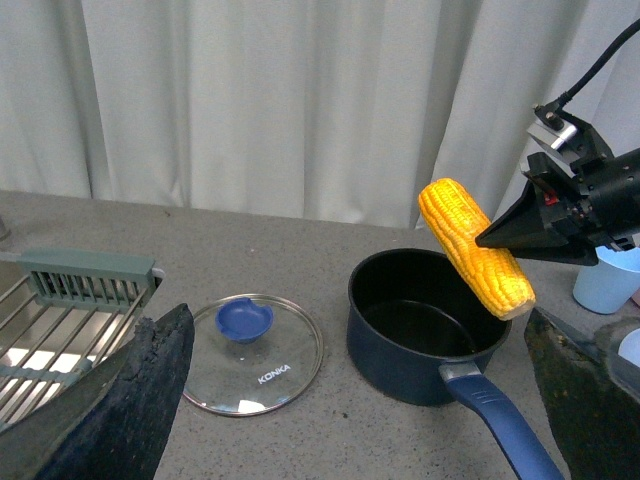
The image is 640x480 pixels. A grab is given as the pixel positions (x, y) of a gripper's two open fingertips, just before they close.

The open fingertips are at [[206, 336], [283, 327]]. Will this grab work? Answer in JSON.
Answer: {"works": true}

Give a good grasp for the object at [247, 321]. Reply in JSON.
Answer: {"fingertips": [[207, 341], [283, 333]]}

